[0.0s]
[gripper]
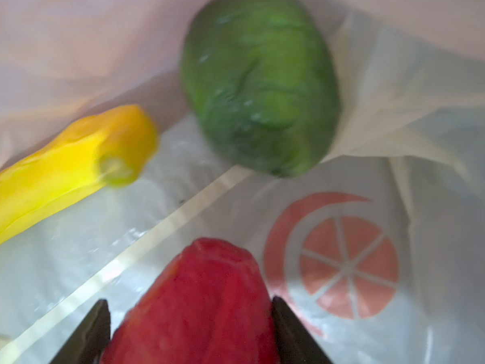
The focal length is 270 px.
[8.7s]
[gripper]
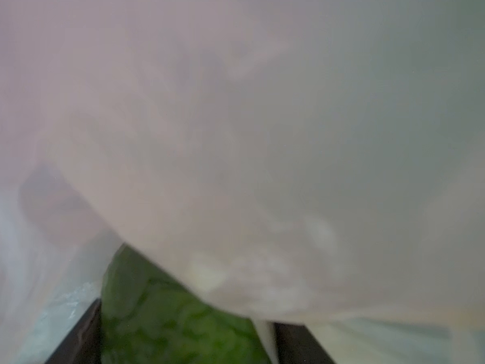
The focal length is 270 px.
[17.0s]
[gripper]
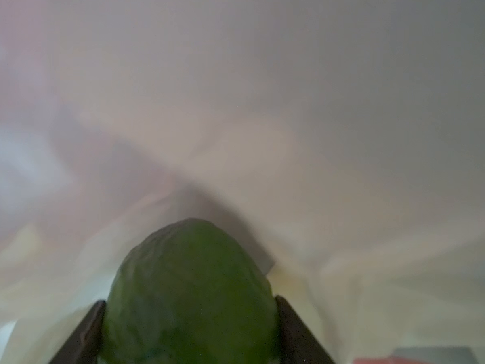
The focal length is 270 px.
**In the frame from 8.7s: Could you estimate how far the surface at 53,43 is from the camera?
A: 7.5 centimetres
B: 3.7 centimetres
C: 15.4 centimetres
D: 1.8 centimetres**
C

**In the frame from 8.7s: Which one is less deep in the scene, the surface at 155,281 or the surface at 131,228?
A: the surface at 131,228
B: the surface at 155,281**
B

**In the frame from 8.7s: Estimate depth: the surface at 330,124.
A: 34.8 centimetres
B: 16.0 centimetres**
B

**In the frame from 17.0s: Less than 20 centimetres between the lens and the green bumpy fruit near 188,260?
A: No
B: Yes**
B

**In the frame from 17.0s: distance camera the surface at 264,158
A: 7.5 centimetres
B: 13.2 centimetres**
B

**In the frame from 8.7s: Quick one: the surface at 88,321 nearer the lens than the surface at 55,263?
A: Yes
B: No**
A

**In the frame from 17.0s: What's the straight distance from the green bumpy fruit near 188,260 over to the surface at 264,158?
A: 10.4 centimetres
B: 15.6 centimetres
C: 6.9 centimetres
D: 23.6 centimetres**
C

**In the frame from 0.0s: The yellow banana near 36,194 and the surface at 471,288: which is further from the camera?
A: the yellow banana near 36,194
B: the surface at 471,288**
B

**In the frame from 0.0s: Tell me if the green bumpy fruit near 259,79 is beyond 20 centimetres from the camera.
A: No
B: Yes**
A

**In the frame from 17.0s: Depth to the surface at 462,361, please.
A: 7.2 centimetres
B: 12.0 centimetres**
B

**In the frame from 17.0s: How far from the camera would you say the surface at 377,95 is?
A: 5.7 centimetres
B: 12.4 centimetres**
B

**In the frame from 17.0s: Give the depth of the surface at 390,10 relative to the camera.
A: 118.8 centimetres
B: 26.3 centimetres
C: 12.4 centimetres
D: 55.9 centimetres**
C

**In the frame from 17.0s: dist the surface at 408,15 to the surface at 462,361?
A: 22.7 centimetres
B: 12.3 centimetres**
B

